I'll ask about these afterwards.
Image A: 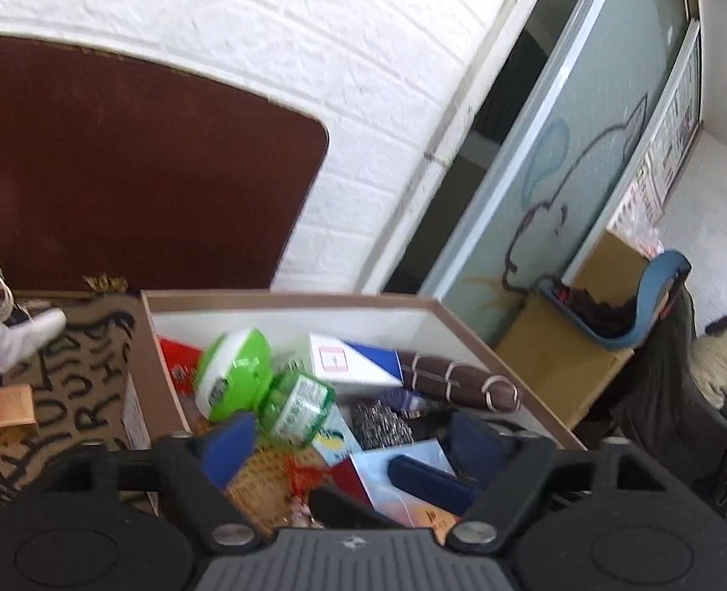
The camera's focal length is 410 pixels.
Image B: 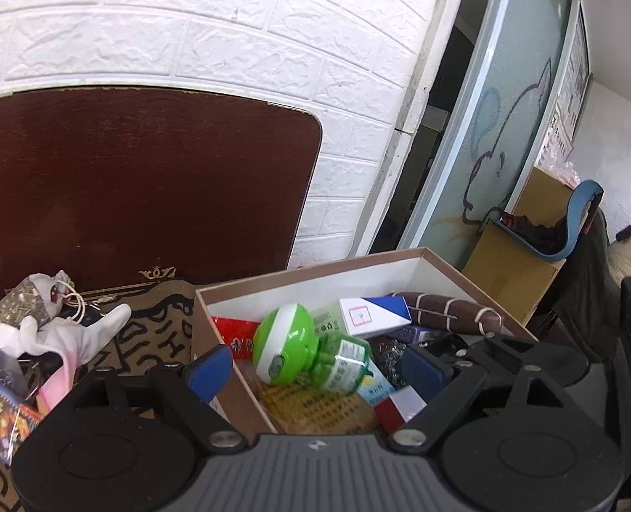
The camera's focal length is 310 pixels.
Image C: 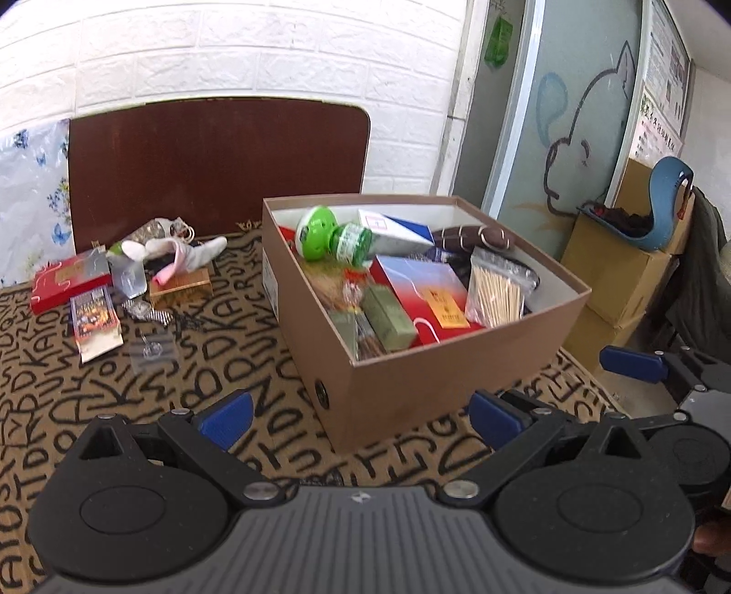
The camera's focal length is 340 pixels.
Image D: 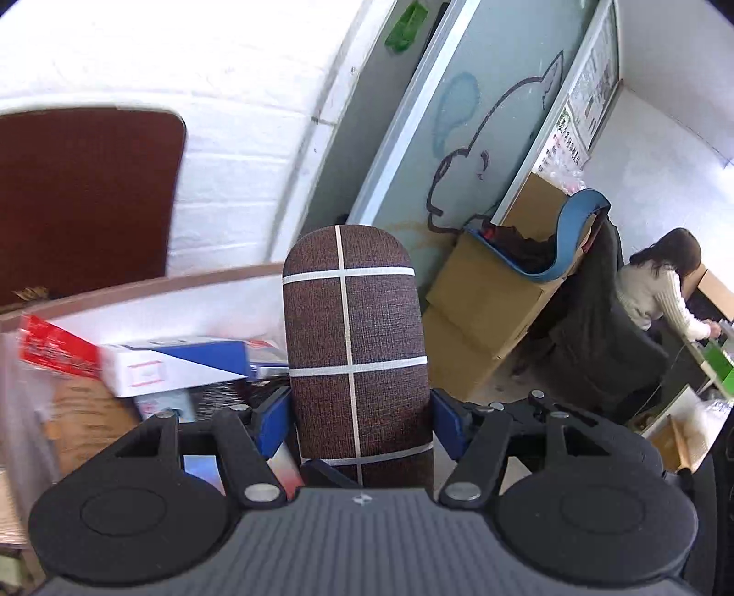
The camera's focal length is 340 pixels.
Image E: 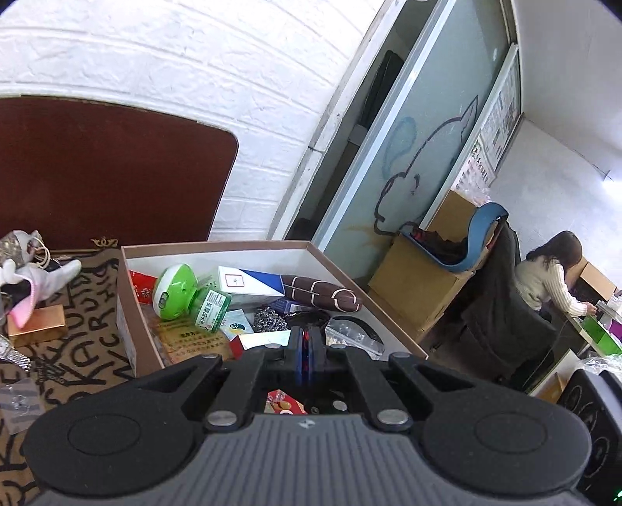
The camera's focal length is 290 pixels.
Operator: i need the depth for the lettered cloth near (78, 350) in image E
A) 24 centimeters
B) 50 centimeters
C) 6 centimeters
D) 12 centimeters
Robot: A
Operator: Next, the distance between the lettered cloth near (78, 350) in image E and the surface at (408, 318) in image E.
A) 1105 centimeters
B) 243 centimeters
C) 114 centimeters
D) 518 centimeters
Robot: C
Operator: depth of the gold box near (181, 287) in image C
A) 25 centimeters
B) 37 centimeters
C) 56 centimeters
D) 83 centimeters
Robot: B
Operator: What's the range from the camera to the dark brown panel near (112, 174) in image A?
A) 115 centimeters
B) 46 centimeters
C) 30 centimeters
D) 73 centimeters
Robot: C
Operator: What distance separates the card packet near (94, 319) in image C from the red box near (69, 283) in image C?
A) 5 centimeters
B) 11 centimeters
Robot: B
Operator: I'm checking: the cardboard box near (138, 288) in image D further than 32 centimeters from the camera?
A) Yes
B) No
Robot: B
